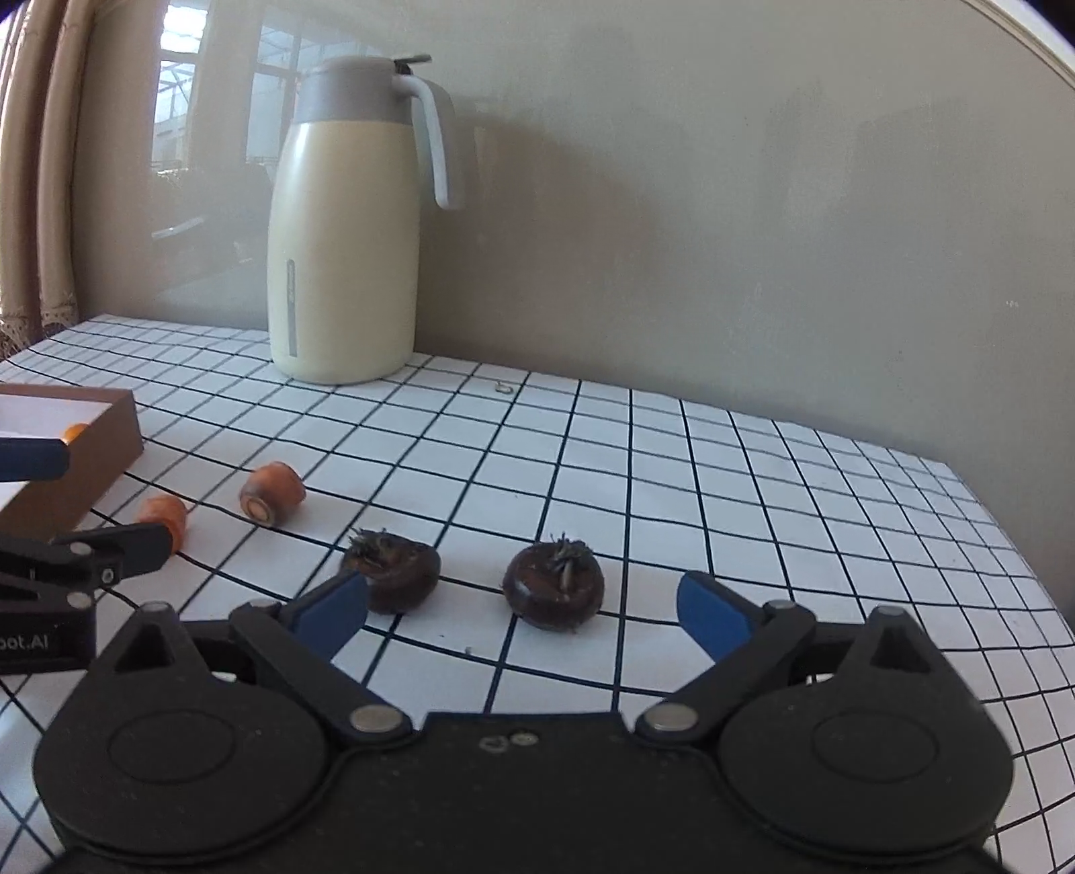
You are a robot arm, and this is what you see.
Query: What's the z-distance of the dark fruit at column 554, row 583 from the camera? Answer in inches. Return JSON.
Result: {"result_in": 7.8}
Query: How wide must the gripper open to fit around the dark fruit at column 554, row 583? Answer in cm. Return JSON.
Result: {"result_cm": 4.1}
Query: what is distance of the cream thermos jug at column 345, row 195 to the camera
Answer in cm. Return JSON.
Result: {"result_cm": 31.8}
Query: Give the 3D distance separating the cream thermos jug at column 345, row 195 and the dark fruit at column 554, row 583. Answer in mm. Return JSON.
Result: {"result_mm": 308}
